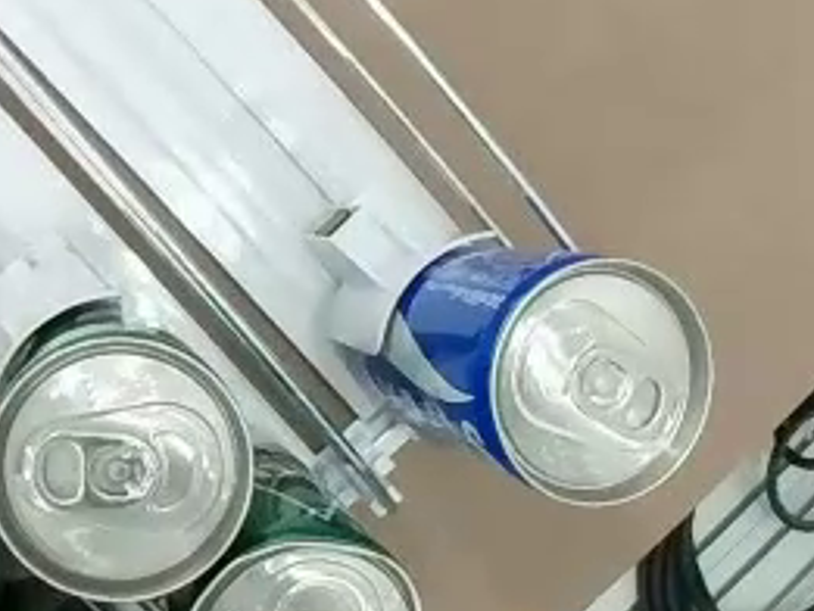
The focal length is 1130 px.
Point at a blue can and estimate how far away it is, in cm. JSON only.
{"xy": [562, 366], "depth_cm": 22.2}
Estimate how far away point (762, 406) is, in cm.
38.8
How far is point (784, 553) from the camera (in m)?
0.558
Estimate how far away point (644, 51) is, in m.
0.355
